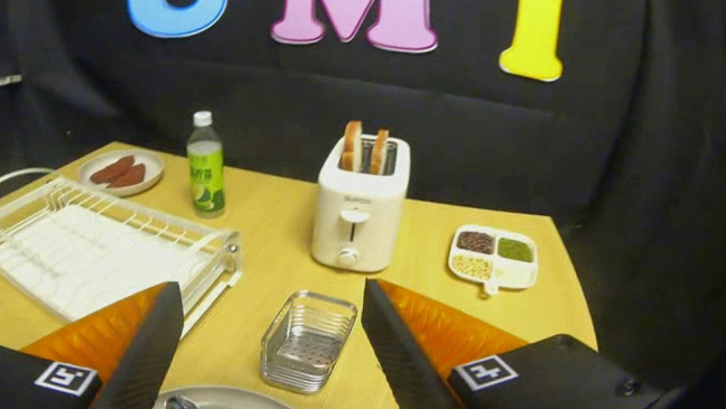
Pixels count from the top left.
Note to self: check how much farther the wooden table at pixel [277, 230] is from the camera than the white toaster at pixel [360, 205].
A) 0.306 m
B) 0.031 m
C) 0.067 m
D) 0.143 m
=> D
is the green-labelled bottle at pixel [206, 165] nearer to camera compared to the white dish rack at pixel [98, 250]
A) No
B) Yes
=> A
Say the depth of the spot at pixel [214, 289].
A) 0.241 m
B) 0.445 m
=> B
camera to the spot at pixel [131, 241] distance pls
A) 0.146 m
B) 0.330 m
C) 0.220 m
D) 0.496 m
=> D
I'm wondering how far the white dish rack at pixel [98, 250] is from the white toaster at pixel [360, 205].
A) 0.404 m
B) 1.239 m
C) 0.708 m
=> A
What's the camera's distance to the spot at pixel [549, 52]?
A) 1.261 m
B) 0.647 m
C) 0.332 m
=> B
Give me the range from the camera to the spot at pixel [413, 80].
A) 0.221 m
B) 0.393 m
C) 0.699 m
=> C
